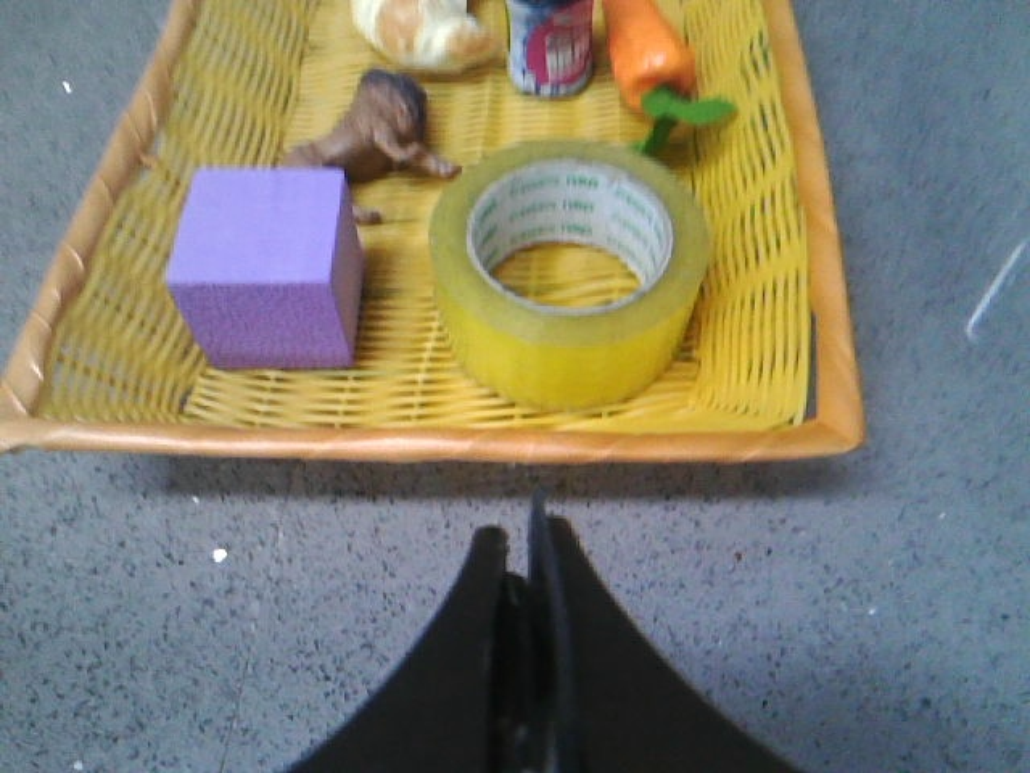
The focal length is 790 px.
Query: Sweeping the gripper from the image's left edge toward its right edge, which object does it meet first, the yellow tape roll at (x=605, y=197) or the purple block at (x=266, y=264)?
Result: the purple block
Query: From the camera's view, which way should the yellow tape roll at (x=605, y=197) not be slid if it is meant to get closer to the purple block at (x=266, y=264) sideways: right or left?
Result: right
